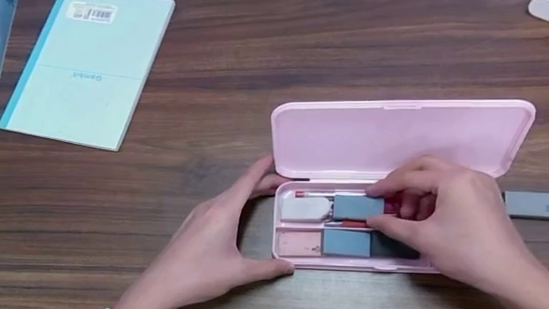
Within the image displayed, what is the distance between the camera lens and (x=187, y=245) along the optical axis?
0.357 m

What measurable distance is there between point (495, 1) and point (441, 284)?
33.5 cm

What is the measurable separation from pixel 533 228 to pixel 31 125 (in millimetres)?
515

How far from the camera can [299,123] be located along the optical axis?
0.403 meters

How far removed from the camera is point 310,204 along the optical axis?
439mm

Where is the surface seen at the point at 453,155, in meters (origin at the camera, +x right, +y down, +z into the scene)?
(0.151, 0.003, 0.416)

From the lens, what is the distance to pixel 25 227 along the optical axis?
457mm

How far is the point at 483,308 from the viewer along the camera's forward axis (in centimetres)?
40.4

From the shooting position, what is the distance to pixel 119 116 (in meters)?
0.498

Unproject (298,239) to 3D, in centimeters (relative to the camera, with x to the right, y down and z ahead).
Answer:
(2.2, 8.7, 42.7)

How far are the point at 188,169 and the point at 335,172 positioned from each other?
0.149m

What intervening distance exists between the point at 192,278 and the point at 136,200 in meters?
0.154

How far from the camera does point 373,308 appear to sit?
410mm

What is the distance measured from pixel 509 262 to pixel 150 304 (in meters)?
0.261

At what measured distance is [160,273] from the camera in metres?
0.348

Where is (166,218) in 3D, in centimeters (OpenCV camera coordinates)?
(-10.8, 7.0, 45.4)

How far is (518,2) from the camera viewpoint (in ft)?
1.775
